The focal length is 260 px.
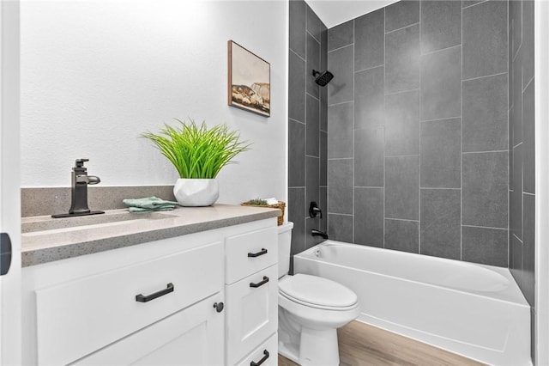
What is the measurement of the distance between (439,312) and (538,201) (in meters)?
0.90

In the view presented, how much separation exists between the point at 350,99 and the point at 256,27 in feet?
4.24

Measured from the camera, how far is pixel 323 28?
9.42ft

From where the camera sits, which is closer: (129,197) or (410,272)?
(129,197)

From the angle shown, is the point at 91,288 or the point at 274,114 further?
the point at 274,114

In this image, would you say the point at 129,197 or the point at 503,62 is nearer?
the point at 129,197

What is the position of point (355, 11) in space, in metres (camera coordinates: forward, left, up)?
(2.66, -0.82, 1.74)

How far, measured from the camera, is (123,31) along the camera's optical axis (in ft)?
3.77

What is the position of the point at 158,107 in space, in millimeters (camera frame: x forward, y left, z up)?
(1288, 573, 370)

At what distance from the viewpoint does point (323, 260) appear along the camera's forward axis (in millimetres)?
2455

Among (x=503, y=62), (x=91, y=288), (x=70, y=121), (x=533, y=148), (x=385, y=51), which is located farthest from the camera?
(x=385, y=51)

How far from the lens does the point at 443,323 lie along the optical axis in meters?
1.72

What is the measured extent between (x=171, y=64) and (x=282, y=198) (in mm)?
1313

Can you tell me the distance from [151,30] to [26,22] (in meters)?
0.49

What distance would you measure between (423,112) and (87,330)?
8.89ft

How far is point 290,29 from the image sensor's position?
2326 millimetres

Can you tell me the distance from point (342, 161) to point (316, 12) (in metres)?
1.55

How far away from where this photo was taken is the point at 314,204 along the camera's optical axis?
8.61ft

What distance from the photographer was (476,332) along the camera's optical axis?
1608 millimetres

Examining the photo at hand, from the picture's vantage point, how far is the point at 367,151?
268cm

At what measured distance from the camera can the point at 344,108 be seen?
283 cm

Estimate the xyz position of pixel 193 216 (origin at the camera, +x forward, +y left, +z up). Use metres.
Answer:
(0.95, 0.30, -0.12)

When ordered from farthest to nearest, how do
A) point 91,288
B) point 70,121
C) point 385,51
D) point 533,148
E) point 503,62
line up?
1. point 385,51
2. point 503,62
3. point 533,148
4. point 70,121
5. point 91,288
